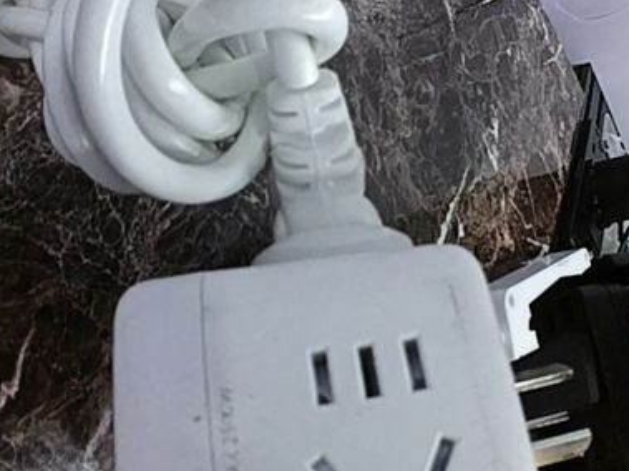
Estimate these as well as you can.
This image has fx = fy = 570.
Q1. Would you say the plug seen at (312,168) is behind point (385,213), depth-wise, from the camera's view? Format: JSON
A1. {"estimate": false}

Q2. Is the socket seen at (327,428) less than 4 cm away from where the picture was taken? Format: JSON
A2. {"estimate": false}

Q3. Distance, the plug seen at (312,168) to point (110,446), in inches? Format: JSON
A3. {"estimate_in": 4.8}

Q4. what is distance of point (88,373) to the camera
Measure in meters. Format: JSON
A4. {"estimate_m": 0.164}

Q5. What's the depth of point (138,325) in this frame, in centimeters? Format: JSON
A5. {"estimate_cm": 8.1}

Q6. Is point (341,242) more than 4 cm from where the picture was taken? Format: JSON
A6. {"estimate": true}

